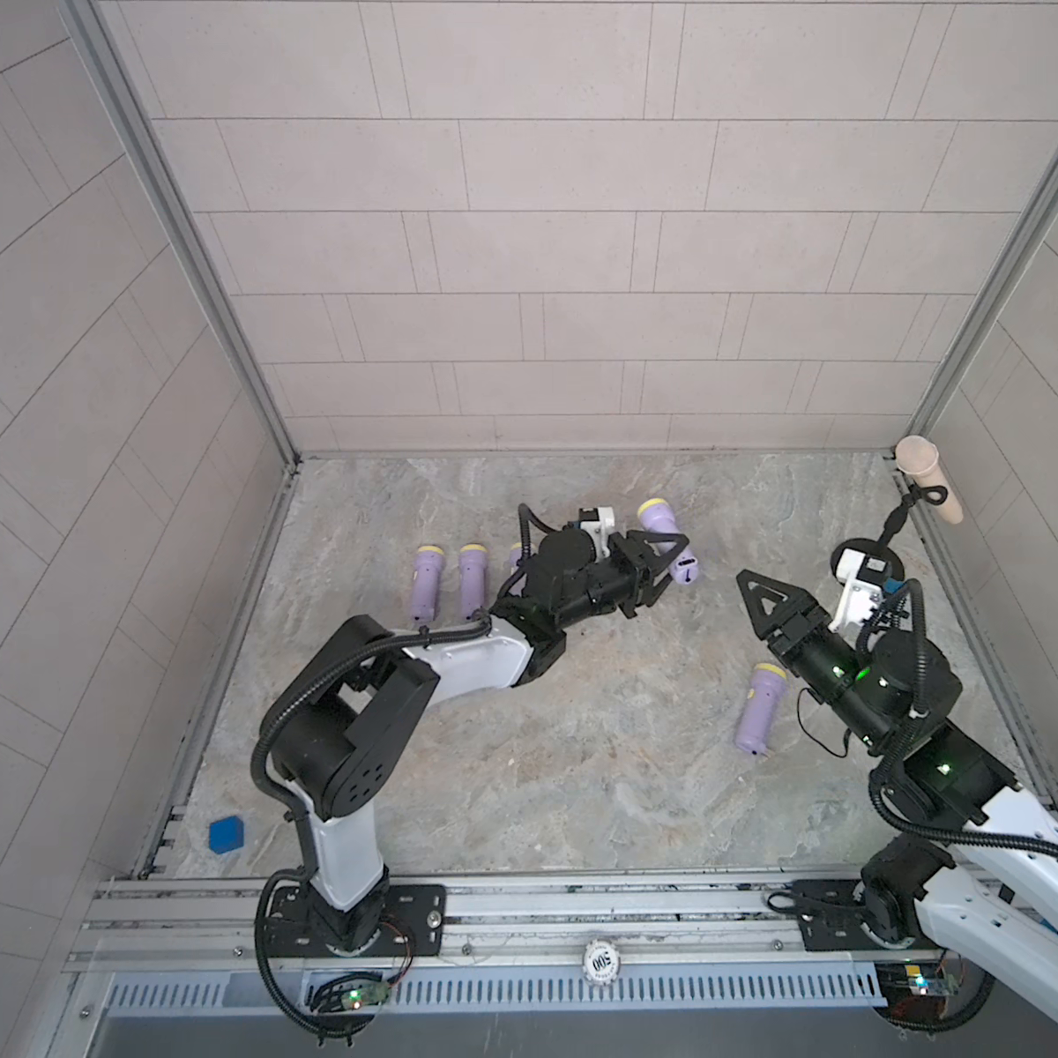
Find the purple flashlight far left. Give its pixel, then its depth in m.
(430, 557), 1.004 m
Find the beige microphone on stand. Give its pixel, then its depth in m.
(917, 455), 0.823 m
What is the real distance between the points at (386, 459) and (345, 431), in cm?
9.9
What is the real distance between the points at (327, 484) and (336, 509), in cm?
6.1
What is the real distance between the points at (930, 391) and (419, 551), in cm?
91.6
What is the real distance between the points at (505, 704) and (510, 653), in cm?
29.2
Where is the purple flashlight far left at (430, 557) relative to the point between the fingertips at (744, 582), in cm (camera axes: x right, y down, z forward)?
-40.7, -0.3, 29.4
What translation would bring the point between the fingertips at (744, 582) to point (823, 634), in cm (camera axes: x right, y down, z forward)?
5.7, 4.2, -7.7
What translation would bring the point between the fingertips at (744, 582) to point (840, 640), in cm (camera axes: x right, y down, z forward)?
7.4, 4.8, -7.5
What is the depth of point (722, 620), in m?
0.993
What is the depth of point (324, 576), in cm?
103.5
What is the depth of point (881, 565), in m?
0.642
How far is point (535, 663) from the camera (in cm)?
68.3
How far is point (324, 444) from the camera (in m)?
1.223
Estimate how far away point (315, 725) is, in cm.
48.4
